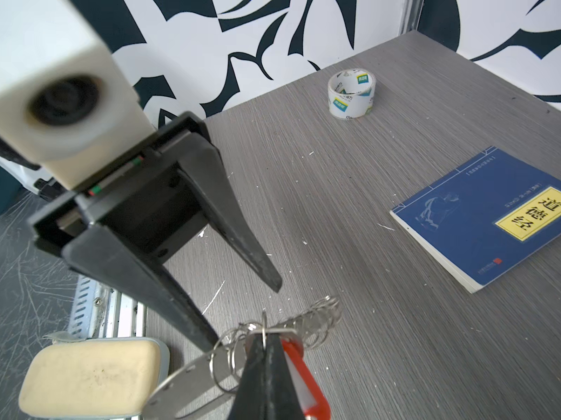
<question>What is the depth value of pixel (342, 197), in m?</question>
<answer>I'd say 0.388 m.</answer>
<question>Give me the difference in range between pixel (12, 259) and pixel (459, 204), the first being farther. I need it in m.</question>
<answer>Roughly 0.111 m.</answer>
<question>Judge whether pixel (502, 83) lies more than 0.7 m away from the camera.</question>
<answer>no</answer>
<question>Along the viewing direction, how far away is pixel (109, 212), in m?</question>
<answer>The depth is 0.108 m.</answer>
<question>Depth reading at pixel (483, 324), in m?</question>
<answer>That's 0.270 m.</answer>
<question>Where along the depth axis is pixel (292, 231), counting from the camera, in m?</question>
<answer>The camera is 0.371 m from pixel (292, 231).</answer>
